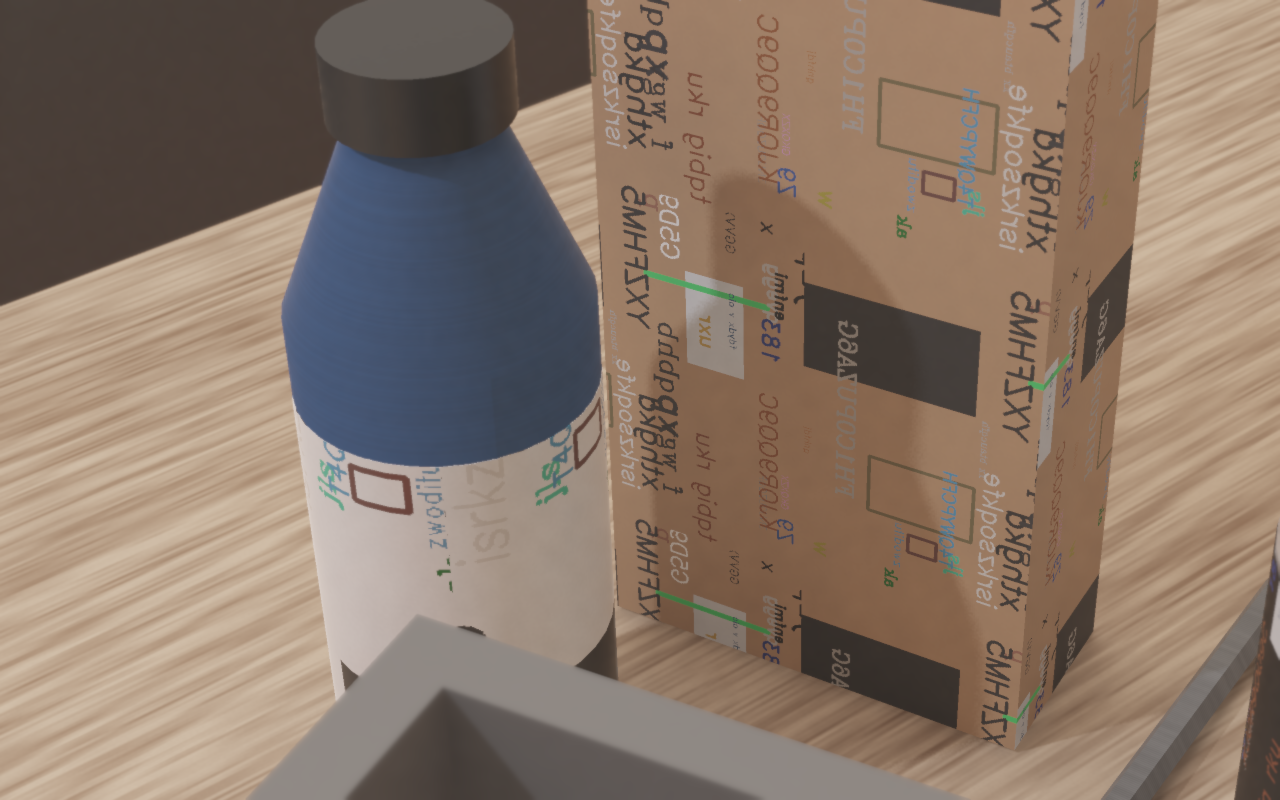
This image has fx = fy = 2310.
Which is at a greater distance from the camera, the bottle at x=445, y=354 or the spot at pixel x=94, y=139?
The spot at pixel x=94, y=139
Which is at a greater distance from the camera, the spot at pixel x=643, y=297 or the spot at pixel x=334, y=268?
The spot at pixel x=643, y=297
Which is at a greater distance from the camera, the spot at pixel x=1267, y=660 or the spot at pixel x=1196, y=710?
The spot at pixel x=1196, y=710
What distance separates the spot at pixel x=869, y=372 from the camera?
40.8 cm
